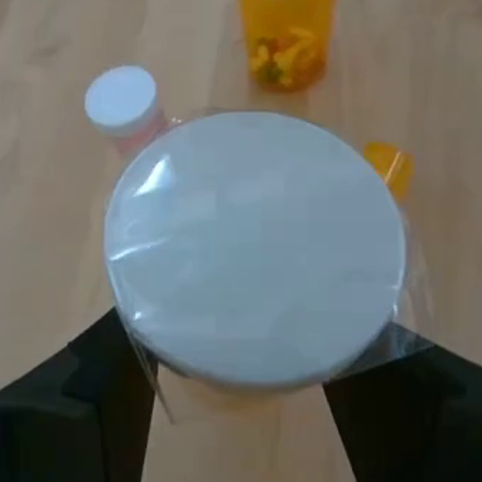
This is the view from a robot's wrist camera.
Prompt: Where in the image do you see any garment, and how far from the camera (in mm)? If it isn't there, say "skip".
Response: skip

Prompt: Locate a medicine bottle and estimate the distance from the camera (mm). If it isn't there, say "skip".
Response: x=257, y=247, 65 mm

